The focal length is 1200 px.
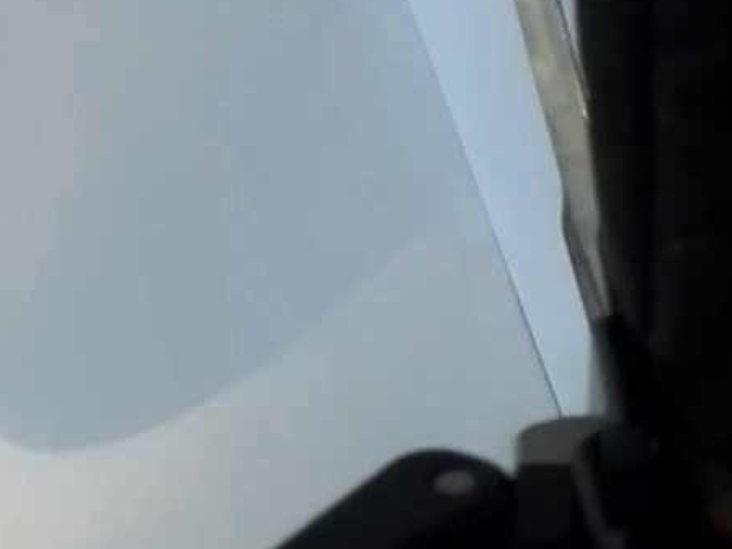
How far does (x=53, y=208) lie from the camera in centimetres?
30.6

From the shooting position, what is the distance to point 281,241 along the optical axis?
353 millimetres

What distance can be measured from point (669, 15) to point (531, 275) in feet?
0.93

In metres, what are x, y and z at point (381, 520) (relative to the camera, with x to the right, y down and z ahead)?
(0.002, 0.023, 0.111)

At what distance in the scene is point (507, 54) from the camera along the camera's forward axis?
0.35 metres

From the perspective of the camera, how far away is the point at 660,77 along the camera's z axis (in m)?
0.13

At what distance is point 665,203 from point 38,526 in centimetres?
23.1

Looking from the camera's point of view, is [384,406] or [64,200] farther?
[384,406]

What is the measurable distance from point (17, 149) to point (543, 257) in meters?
0.18

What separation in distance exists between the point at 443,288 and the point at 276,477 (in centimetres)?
8.4

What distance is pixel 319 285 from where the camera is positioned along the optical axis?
1.199ft

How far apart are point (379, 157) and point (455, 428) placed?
104 millimetres

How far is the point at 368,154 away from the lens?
0.37 m

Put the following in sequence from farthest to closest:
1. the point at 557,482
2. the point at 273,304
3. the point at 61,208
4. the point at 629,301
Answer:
the point at 273,304
the point at 61,208
the point at 629,301
the point at 557,482

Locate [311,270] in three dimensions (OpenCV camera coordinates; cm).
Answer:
(-1.6, -0.1, 36.2)

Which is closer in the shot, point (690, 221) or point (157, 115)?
point (690, 221)

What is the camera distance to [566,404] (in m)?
0.45

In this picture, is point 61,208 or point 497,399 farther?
point 497,399

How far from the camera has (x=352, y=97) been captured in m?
0.36

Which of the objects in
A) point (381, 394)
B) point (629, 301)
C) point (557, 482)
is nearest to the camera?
point (557, 482)

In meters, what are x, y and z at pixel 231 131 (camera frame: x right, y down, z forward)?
(-0.037, -0.040, 0.336)

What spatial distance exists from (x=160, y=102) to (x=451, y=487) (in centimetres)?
22.3

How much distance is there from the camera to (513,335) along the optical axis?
0.43 meters
